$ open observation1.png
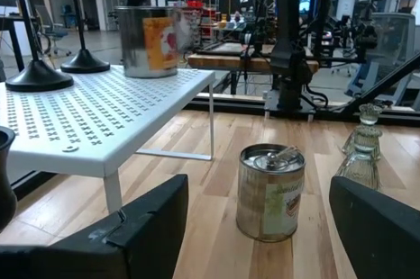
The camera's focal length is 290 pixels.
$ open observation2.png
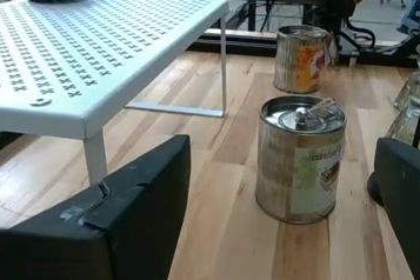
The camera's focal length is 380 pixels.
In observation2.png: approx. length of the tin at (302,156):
11.2 centimeters
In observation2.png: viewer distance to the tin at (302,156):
30.5 centimeters
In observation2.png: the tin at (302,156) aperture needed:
7.0 centimeters
